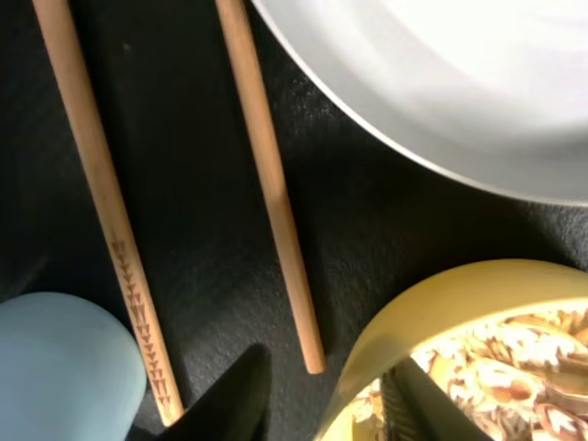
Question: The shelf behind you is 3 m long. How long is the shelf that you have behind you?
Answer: The shelf behind me is 3 m long.

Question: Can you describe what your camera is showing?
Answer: Two thin brown sticks lie on a dark surface among a white dish, a pale blue round item and a yellow bowl of noodle-like food, with dark gripper fingers at the bottom edge.

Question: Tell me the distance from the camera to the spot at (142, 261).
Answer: 0.133 m

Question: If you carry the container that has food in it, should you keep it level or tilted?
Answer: Level

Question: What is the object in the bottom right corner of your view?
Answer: A yellow bowl of noodle-like food

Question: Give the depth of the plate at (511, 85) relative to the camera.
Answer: 0.100 m

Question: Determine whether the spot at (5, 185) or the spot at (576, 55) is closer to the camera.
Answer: the spot at (576, 55)

